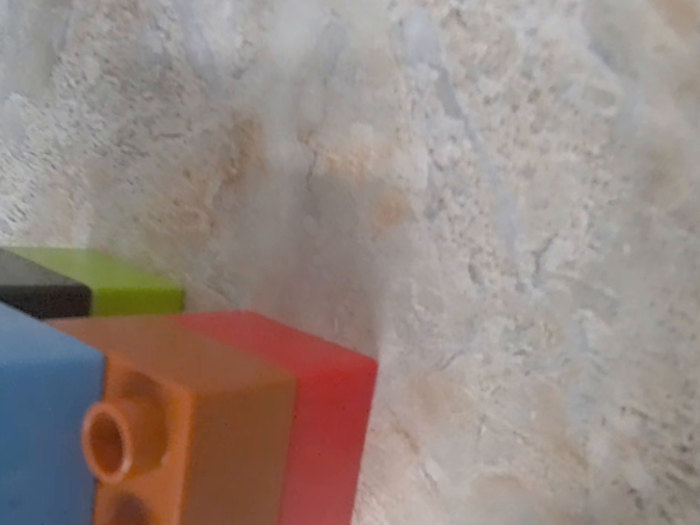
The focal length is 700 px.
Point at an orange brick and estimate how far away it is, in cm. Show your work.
Position in the image: (188, 420)
Endpoints: (95, 476), (285, 461)
Size in the image = sqrt((285 - 95)**2 + (476 - 461)**2) = 191 px
True size ~ 2.5 cm
Distance from the camera = focal length * true size / size in the image = 700 * 2.5 / 191 = 9.2 cm
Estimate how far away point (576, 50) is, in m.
0.098
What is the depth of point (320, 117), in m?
0.121
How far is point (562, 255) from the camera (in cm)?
10.1
